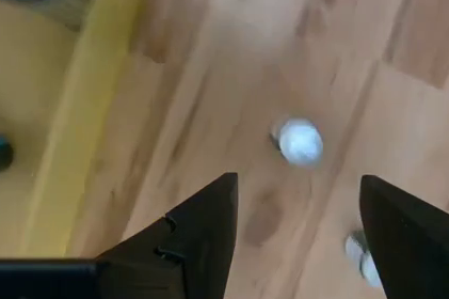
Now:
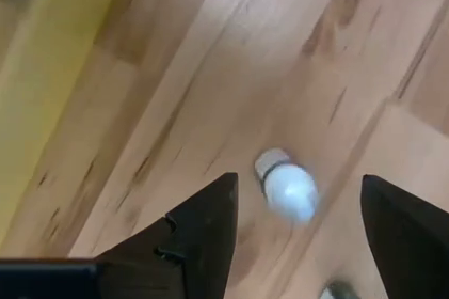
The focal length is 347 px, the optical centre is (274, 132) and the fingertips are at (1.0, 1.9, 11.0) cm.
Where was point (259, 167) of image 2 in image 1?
[274, 133]
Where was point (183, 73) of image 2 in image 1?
[201, 63]
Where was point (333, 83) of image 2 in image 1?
[327, 54]
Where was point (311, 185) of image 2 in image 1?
[324, 142]
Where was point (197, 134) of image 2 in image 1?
[218, 113]
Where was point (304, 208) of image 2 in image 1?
[319, 163]
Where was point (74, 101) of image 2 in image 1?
[115, 101]
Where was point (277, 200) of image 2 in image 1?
[294, 158]
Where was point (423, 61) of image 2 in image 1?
[404, 24]
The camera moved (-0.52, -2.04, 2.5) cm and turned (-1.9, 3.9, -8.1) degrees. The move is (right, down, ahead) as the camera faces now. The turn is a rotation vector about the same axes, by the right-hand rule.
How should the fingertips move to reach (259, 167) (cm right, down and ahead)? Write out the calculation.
In image 1: (274, 133)
Lens distortion: small
Without the rotation = (274, 133) rotated by (1.9, -3.9, 8.1) degrees = (251, 120)
Shift in y = 120 - 167 = -47 px
Pixels from centre = 120 - 132 = -12 px
Depth = (focal length * move down - pixels from centre * move ahead) / shift = (347 * (-2.04) - (-12) * 2.5) / (-47) = (-707.88 - (-30)) / (-47) = -677.88 / (-47) = 14.4 cm
Right of the camera = (x - centre x) * depth / focal length = (259 - 274) * 14.4 / 347 = -0.6 cm
Down from the camera = (y - centre y) * depth / focal length = (167 - 132) * 14.4 / 347 = 1.5 cm
Offset = (right, down, depth) - fingertips = (-0.6, 1.5, 14.4) - (1.0, 1.9, 11.0) = (-1.6, -0.4, 3.4) cm
Between the fingers? no
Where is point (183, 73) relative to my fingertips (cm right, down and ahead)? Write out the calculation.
In image 1: (201, 63)
Lens distortion: small
Without the rotation = (201, 63) rotated by (1.9, -3.9, 8.1) degrees = (187, 38)
Shift in y = 38 - 73 = -35 px
Pixels from centre = 38 - 132 = -94 px
Depth = (focal length * move down - pixels from centre * move ahead) / shift = (347 * (-2.04) - (-94) * 2.5) / (-35) = (-707.88 - (-235)) / (-35) = -472.88 / (-35) = 13.5 cm
Right of the camera = (x - centre x) * depth / focal length = (183 - 274) * 13.5 / 347 = -3.5 cm
Down from the camera = (y - centre y) * depth / focal length = (73 - 132) * 13.5 / 347 = -2.3 cm
Offset = (right, down, depth) - fingertips = (-3.5, -2.3, 13.5) - (1.0, 1.9, 11.0) = (-4.5, -4.2, 2.5) cm
Between the fingers? no
